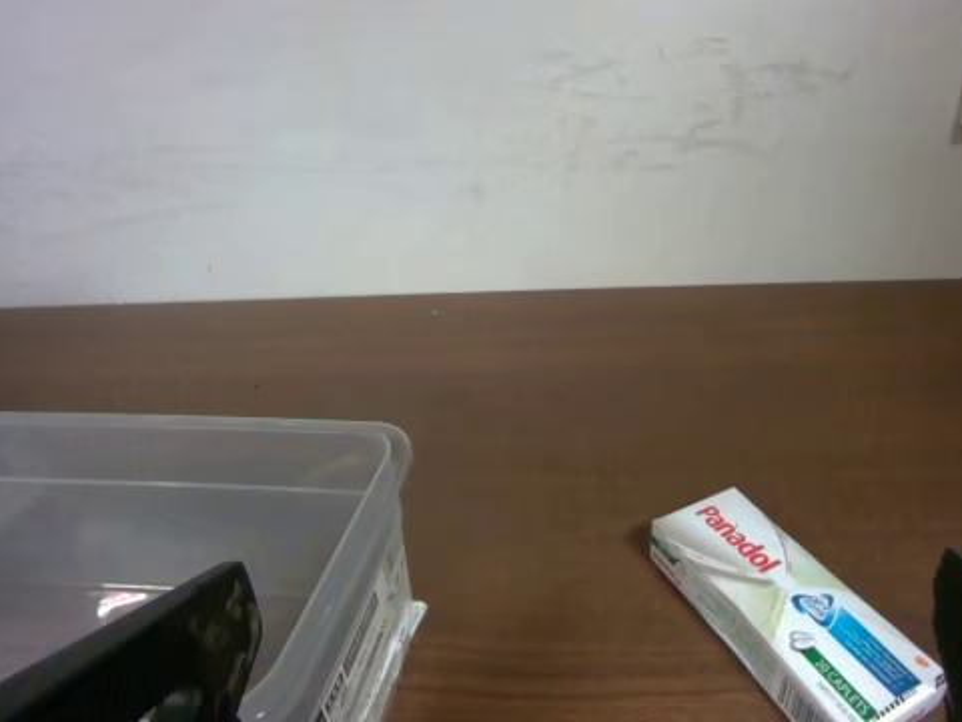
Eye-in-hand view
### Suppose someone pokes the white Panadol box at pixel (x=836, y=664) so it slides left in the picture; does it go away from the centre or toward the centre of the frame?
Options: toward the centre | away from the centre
toward the centre

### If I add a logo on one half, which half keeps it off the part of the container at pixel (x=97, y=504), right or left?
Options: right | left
right

